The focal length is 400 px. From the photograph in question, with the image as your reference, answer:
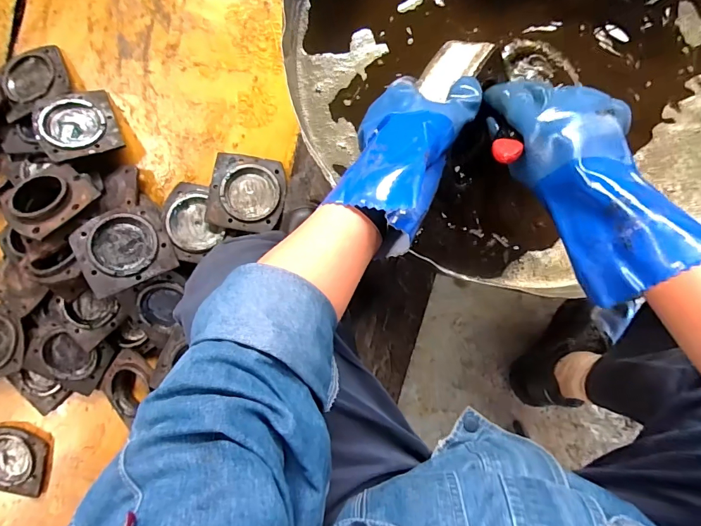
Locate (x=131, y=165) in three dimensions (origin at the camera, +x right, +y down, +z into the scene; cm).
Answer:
(-48.4, -21.6, 85.2)

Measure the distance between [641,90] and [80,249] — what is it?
90.5 centimetres

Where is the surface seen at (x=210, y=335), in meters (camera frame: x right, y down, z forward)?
(-0.091, 0.047, 0.259)

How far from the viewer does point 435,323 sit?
2.629ft

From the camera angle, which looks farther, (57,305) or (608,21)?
(57,305)

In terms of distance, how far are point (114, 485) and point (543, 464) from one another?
315 mm

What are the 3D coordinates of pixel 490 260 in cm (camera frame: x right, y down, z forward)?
(17.0, -0.4, 50.6)

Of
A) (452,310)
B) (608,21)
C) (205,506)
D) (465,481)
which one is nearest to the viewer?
(205,506)

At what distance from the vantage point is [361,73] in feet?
1.615

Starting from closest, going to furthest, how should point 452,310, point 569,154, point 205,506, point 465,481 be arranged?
1. point 205,506
2. point 465,481
3. point 569,154
4. point 452,310

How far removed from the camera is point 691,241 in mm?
293

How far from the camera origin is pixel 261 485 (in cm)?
20.5

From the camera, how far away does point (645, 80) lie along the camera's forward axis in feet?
1.573

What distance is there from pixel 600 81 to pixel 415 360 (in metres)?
0.547

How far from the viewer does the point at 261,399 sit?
0.795ft

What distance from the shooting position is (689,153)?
1.590ft

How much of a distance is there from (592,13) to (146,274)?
2.586 ft

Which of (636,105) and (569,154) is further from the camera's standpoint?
(636,105)

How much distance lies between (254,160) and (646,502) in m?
0.761

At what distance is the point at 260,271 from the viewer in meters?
0.289

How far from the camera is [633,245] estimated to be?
31.1cm

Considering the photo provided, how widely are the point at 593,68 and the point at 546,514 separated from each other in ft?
1.538

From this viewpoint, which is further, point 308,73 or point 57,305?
point 57,305
